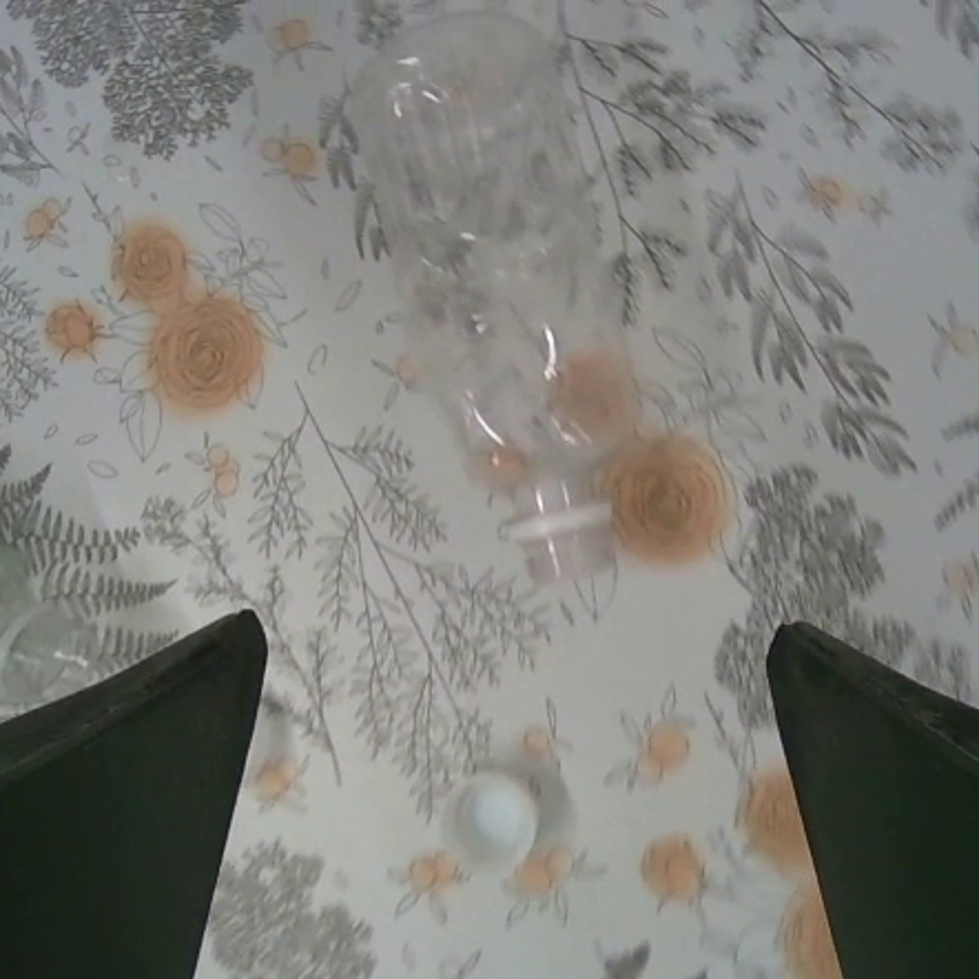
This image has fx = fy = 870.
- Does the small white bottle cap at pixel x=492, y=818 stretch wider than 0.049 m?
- No.
